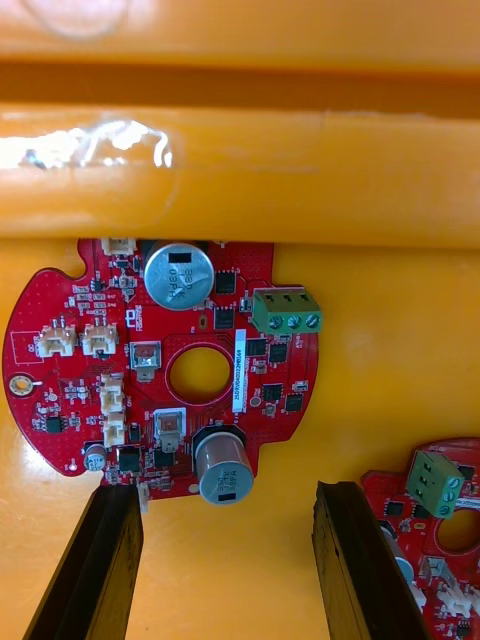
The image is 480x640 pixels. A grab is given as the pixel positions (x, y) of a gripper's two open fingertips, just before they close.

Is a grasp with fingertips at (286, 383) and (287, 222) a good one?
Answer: Yes

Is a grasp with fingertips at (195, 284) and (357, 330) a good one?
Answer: No

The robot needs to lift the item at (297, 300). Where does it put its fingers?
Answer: [[279, 359], [282, 255]]

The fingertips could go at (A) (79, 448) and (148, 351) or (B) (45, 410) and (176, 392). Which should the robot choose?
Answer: B

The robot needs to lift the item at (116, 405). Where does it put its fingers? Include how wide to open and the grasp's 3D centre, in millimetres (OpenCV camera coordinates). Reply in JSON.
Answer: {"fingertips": [[62, 414], [164, 405]], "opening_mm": 29, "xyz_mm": [-34, 29, 114]}

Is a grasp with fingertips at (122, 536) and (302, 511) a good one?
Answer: No

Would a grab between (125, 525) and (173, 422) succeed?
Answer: No

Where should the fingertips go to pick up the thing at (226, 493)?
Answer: [[161, 473], [278, 441]]

